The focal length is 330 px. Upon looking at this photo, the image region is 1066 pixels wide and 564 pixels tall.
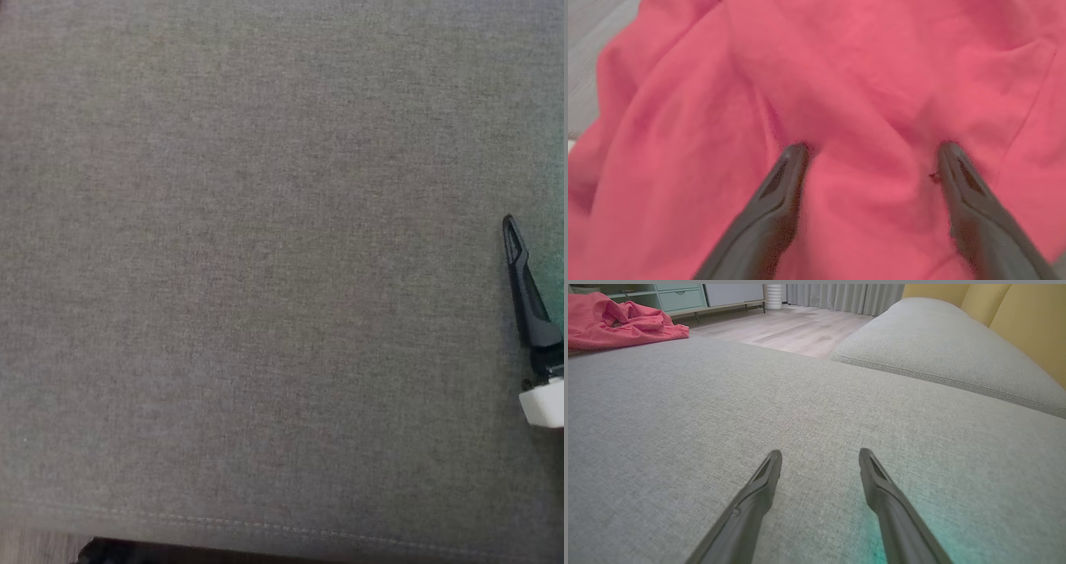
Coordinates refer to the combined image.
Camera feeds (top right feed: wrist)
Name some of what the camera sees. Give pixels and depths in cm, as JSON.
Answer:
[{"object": "red garment", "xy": [872, 38], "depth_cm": 11.1}]

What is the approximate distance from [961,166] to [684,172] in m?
0.09

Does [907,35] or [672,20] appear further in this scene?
[672,20]

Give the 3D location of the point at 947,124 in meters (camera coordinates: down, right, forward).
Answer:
(-0.005, 0.043, 0.102)

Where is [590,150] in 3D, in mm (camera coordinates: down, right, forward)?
(4, -86, 139)

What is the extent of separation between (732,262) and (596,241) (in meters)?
0.07

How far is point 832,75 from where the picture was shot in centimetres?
10.3

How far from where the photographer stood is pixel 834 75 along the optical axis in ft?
0.34

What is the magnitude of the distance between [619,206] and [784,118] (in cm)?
6.1

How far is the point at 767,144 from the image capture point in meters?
0.11

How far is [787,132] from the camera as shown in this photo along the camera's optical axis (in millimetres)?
110

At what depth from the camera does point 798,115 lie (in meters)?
0.10

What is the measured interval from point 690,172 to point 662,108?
1.13 inches

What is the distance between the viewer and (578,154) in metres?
0.14

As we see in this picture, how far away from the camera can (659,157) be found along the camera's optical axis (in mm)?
119

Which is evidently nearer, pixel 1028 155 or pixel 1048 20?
pixel 1028 155

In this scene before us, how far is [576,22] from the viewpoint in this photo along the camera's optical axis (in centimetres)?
98.2

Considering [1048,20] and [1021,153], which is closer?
[1021,153]
